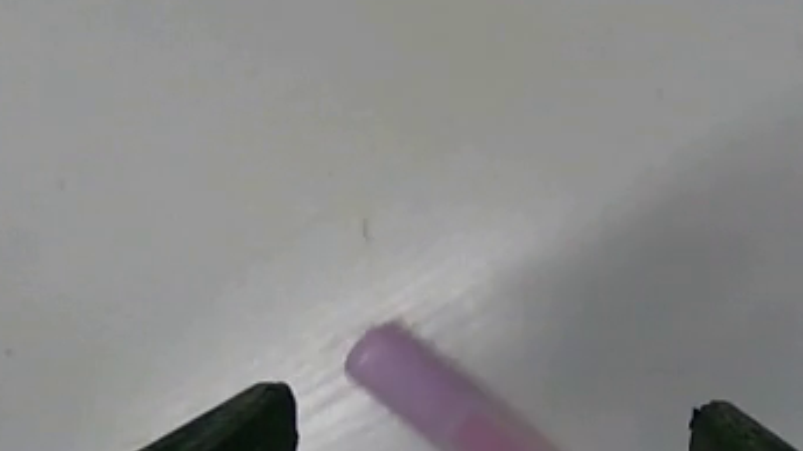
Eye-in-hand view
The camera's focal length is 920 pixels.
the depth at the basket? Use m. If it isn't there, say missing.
missing
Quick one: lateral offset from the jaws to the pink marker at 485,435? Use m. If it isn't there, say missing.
Just about 0.009 metres to the left.
